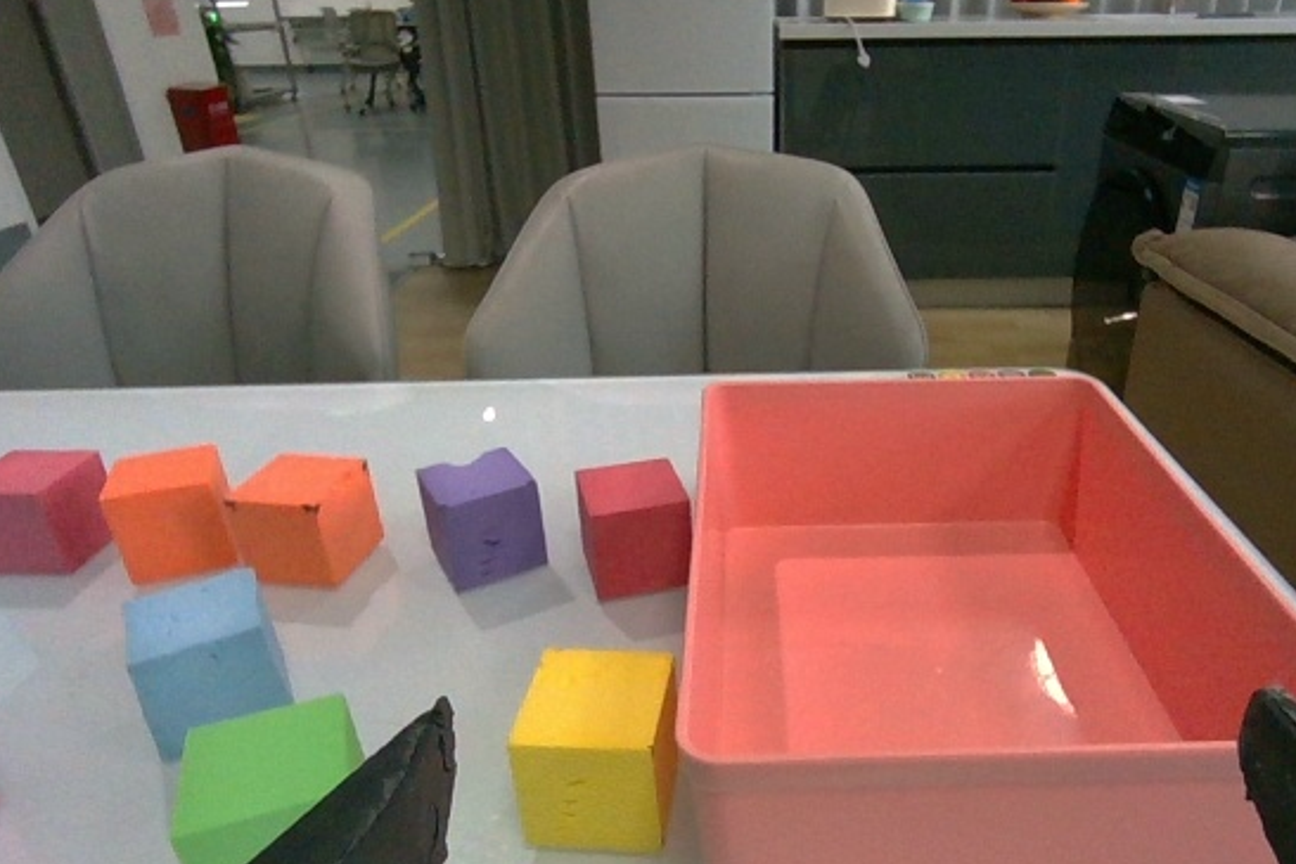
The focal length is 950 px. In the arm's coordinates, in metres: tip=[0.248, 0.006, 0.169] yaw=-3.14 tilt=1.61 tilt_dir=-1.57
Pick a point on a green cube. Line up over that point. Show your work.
Green cube: at (259, 770)
Where the gripper would land: below the image
Error right in the image ≈ -0.198 m
Error up in the image ≈ 0.197 m
Image right, in the arm's axes = (cos(yaw), sin(yaw)) = (cos(-3.14), sin(-3.14)) = (-1.000, -0.002)
Image up, in the arm's axes = (-sin(yaw), cos(yaw)) = (0.002, -1.000)
Move = error right * image right + error up * image up = -0.198 * (-1.000, -0.002) + 0.197 * (0.002, -1.000) = (0.198, -0.197) m
New position = tip + move = (0.248, 0.006) + (0.198, -0.197) = (0.446, -0.191) m
Length of the move = sqrt(0.198^2 + (-0.197)^2) = 0.279 m
Lined up before moving (within 0.02 m)? 0.279 >= 0.02, so no
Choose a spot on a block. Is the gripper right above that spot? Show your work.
Block: at (591, 737)
Where the gripper would land: below the image
Error right in the image ≈ -0.071 m
Error up in the image ≈ 0.217 m
Image right, in the arm's axes = (cos(yaw), sin(yaw)) = (cos(-3.14), sin(-3.14)) = (-1.000, -0.002)
Image up, in the arm's axes = (-sin(yaw), cos(yaw)) = (0.002, -1.000)
Move = error right * image right + error up * image up = -0.071 * (-1.000, -0.002) + 0.217 * (0.002, -1.000) = (0.071, -0.217) m
New position = tip + move = (0.248, 0.006) + (0.071, -0.217) = (0.319, -0.211) m
Length of the move = sqrt(0.071^2 + (-0.217)^2) = 0.228 m
Lined up (within 0.02 m)? 0.228 >= 0.02, so no
